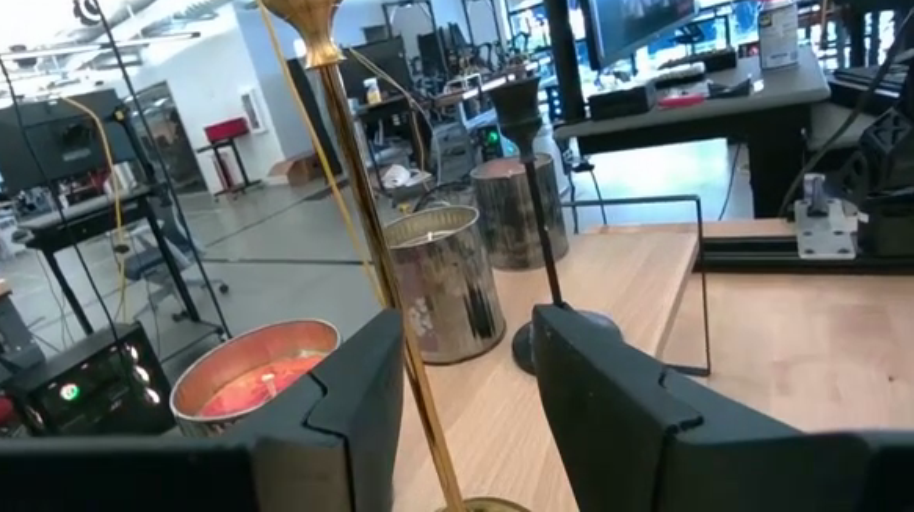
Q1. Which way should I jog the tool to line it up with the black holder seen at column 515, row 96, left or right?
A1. right

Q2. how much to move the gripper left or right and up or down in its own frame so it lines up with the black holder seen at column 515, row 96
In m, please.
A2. right: 0.042 m; up: 0.033 m

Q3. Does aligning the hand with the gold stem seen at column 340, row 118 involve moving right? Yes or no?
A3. no

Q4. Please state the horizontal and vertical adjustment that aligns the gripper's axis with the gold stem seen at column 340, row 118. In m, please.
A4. left: 0.032 m; up: 0.037 m

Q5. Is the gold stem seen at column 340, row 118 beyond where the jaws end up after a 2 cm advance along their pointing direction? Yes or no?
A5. yes

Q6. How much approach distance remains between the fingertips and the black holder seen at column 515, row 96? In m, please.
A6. 0.185 m

